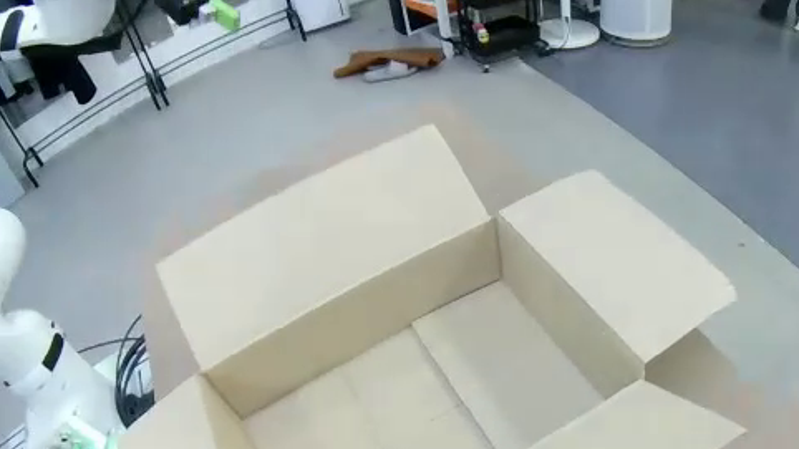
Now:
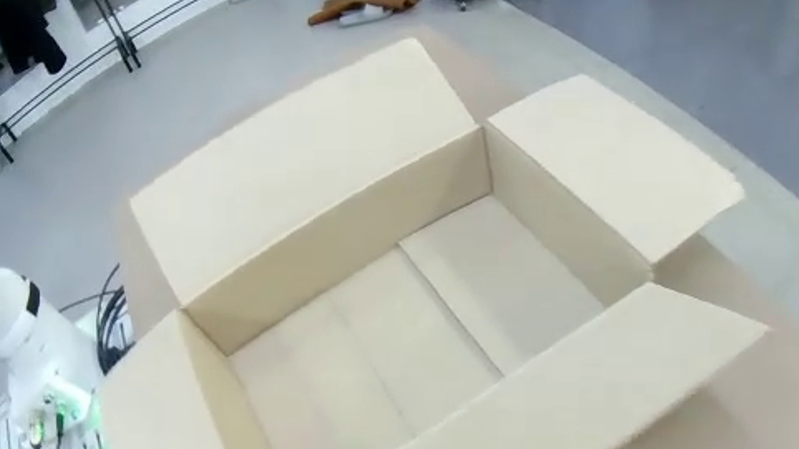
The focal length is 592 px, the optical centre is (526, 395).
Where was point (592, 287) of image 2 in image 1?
[590, 377]
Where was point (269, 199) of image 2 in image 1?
[289, 276]
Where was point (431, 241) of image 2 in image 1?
[442, 323]
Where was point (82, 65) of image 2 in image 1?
[111, 98]
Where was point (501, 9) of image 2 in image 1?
[523, 72]
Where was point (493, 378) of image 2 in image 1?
out of view
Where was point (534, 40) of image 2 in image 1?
[554, 107]
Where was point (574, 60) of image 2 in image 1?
[592, 129]
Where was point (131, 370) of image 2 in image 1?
[151, 428]
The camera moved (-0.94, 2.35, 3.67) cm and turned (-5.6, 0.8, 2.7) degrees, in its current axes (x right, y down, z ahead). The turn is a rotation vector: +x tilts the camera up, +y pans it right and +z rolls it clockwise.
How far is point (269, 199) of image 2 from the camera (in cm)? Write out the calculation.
Same point in image 1: (289, 276)
Lens distortion: too large to triangulate
Depth ≈ 50.1 cm
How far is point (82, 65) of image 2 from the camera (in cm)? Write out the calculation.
Same point in image 1: (111, 98)
Lens distortion: too large to triangulate
Depth ≈ 254.6 cm
